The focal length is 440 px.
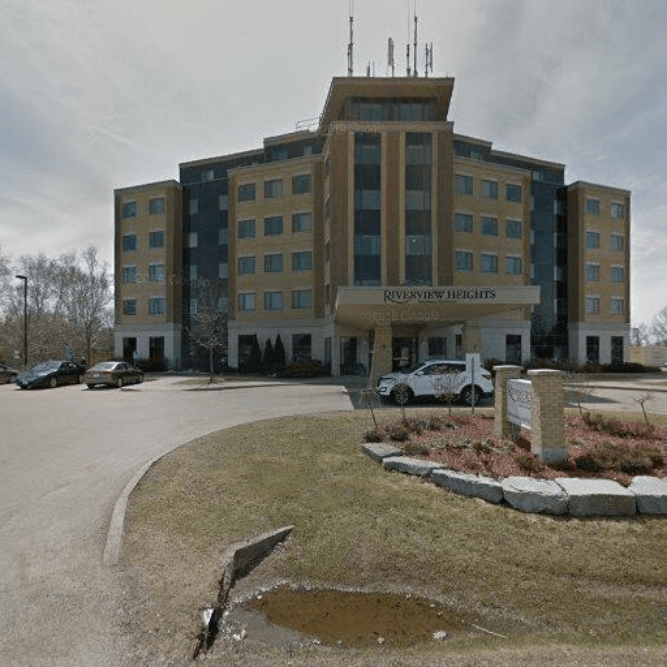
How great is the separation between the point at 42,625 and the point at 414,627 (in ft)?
10.1

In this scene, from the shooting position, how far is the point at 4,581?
4.20 metres

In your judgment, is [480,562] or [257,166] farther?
[257,166]

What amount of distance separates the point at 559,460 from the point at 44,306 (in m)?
70.9

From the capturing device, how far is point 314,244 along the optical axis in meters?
39.6

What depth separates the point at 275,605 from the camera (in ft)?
13.0

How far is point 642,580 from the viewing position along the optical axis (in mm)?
4357

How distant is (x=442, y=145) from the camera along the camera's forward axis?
1438 inches

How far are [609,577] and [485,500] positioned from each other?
1881 mm

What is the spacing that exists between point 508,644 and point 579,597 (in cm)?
116

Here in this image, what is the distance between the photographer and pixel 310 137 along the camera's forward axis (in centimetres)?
4385

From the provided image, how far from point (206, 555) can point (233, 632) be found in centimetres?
123

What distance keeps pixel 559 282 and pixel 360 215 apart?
25423mm

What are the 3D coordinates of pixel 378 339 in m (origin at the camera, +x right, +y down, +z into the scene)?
(2.43, 0.32, 24.00)

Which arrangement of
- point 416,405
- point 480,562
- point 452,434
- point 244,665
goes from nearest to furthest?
point 244,665 → point 480,562 → point 452,434 → point 416,405

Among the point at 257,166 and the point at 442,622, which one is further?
the point at 257,166

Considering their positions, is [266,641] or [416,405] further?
[416,405]

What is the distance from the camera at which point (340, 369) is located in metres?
34.4

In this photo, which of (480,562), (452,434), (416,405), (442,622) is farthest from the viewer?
(416,405)

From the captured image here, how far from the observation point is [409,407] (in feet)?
55.4

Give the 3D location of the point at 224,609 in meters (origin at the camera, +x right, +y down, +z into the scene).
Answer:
(-0.98, 2.46, 3.85)

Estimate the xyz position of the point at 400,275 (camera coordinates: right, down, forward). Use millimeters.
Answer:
(5342, -4627, 35472)

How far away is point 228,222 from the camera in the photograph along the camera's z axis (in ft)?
143
